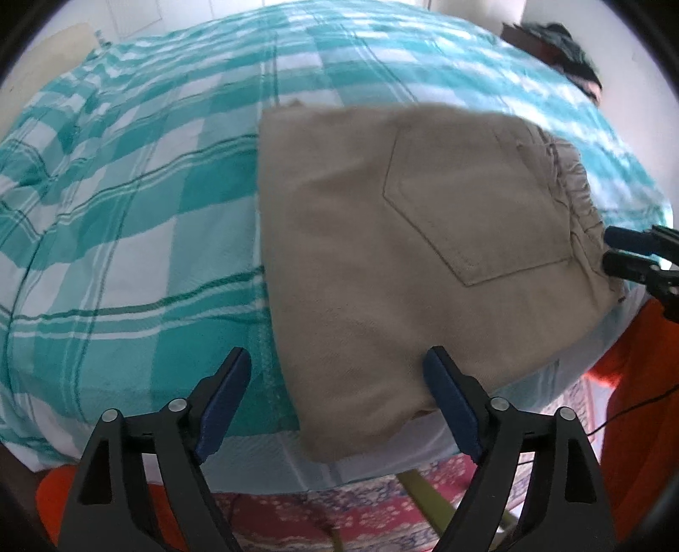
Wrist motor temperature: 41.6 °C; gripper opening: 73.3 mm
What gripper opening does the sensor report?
The sensor reports a gripper opening of 73.3 mm.
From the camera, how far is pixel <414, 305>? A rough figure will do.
14 centimeters
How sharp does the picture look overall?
The picture looks somewhat soft and slightly blurry.
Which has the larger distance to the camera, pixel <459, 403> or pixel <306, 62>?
pixel <306, 62>
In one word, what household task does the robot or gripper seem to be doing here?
Folding
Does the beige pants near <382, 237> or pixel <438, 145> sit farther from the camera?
pixel <438, 145>
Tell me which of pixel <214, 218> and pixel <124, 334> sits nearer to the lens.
pixel <124, 334>
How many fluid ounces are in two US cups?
There are 16 US fluid ounces in two US cups.
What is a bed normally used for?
A bed is normally used for sleeping or resting.
